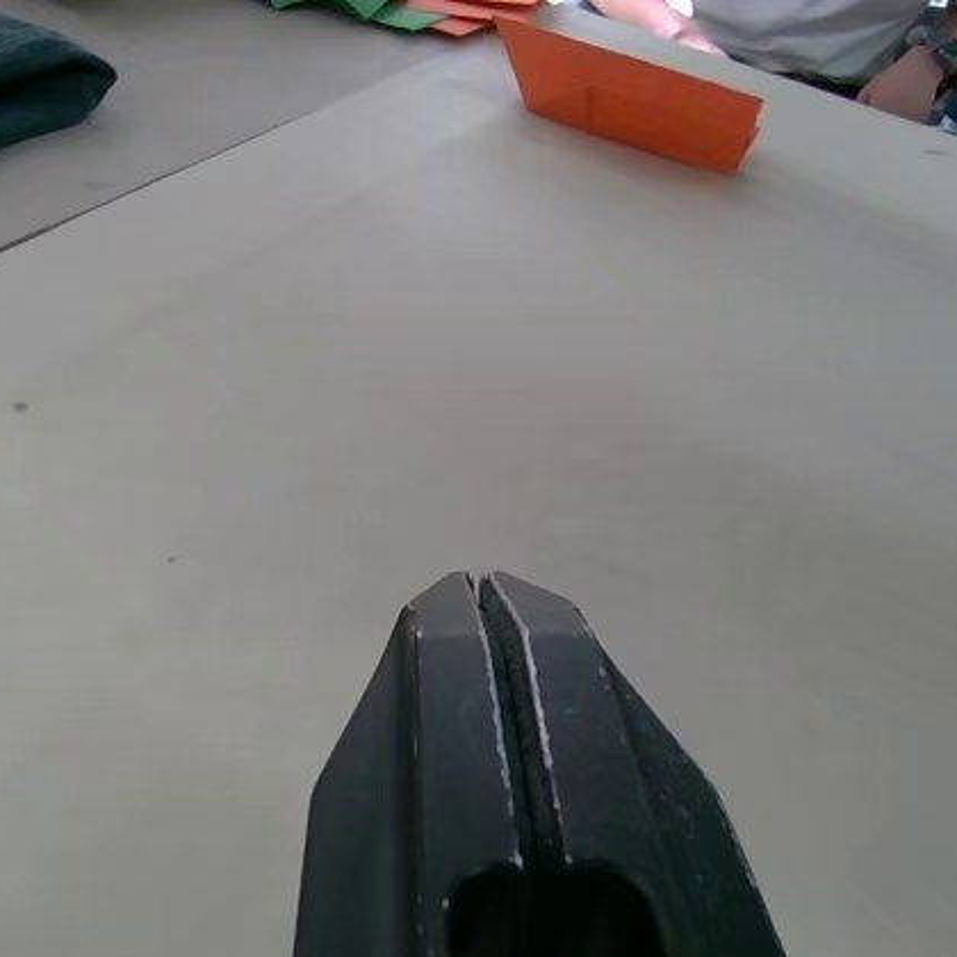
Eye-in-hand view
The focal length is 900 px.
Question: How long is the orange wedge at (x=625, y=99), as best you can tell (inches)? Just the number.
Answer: 5.1

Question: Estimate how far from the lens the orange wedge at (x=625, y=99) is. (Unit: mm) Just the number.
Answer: 450

